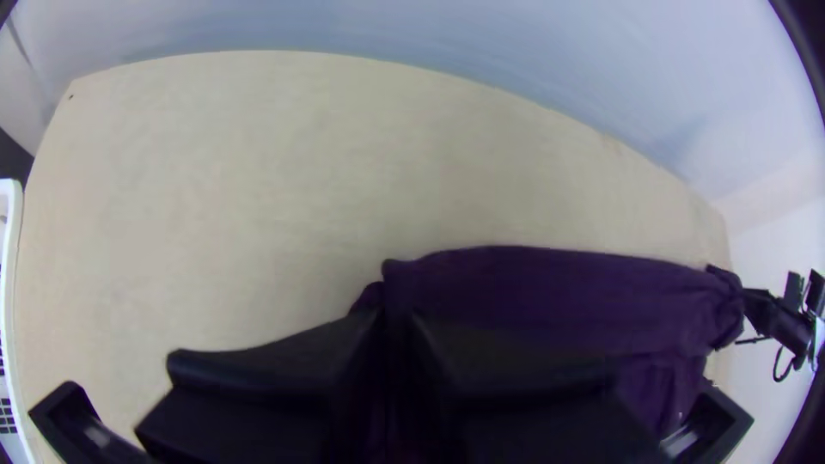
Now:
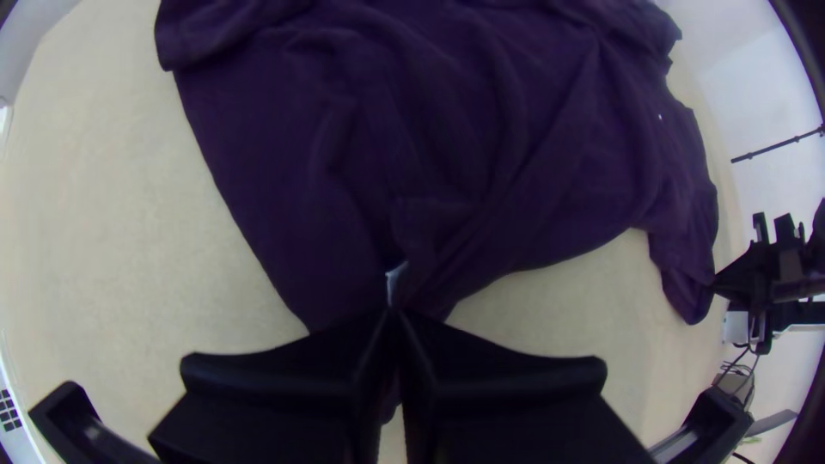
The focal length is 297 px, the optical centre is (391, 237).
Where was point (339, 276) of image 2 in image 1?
out of view
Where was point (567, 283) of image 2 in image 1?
out of view
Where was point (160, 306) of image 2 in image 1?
out of view
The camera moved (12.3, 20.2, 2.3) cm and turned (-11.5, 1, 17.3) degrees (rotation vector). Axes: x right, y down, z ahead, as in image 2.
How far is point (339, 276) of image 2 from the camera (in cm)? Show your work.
Match in image 1: out of view, so can't triangulate
Depth ≈ 12.2 cm
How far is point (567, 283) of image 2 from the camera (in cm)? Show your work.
Match in image 1: out of view, so can't triangulate
Depth ≈ 15.5 cm
